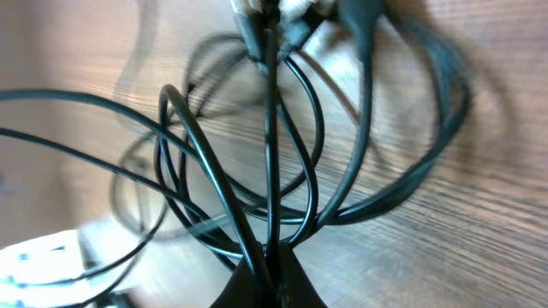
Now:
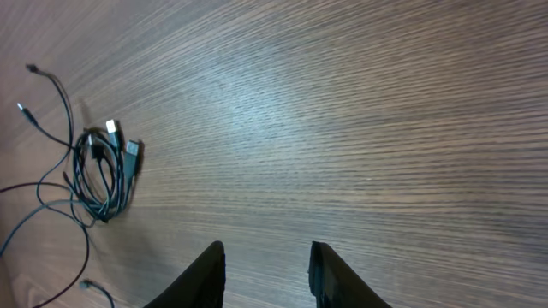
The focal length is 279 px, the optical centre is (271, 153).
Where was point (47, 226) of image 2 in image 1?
[91, 121]
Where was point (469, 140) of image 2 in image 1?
out of view
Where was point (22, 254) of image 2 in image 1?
[71, 142]
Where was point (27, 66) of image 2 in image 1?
out of view
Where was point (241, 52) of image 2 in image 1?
out of view
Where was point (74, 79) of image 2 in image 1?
out of view
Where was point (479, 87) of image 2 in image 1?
out of view
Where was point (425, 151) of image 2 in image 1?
out of view
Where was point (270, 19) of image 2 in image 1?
out of view
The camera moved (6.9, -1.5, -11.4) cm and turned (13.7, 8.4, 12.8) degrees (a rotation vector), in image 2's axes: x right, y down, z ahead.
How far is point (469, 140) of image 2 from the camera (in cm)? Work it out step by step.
In image 1: out of view, so can't triangulate
Depth ≈ 13.5 cm
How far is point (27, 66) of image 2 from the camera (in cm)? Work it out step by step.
In image 1: out of view, so can't triangulate
Depth ≈ 40.2 cm
